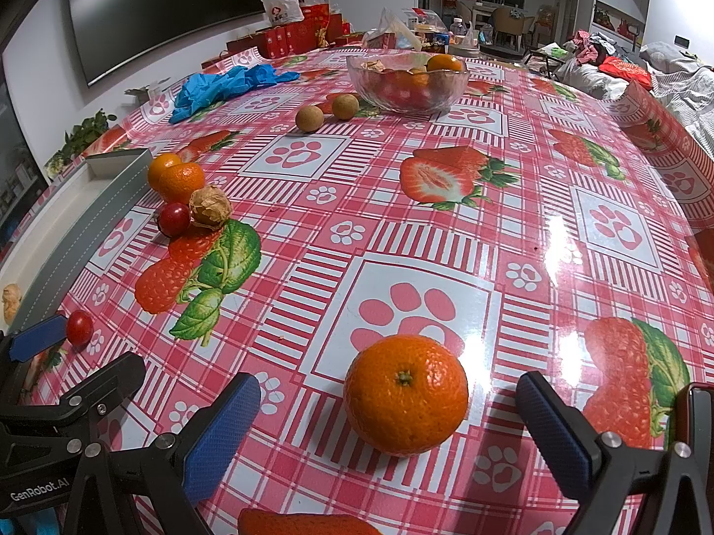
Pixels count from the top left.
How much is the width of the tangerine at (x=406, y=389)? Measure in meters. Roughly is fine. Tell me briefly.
Roughly 0.04m.
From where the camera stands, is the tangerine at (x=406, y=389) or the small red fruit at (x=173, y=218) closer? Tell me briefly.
The tangerine, it seems.
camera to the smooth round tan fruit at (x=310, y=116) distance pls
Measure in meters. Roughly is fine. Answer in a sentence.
I'd estimate 0.23m.
